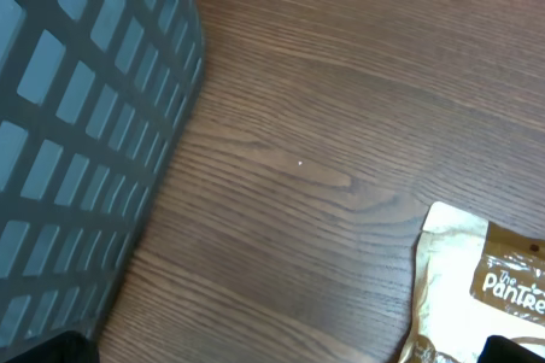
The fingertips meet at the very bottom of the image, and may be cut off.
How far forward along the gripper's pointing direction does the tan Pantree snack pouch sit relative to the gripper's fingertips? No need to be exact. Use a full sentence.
Depth-wise, along the approach, the tan Pantree snack pouch lies in front of the fingers by 155 millimeters.
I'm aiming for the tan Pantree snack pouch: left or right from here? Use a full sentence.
To reach the tan Pantree snack pouch, the hand has to go right.
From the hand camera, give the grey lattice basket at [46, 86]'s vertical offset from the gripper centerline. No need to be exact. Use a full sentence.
The vertical component of the grey lattice basket's offset from the gripper axis, in the wrist image, is 52 millimeters up.
